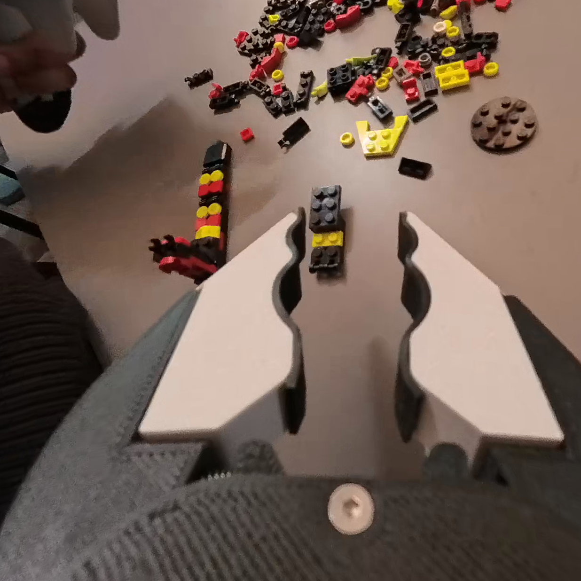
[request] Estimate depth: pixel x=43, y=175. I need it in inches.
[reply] 13.6 inches, roughly.
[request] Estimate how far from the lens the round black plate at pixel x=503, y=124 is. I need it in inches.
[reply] Somewhere near 6.7 inches.
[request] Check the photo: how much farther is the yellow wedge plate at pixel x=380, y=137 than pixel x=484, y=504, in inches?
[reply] By about 6.0 inches.
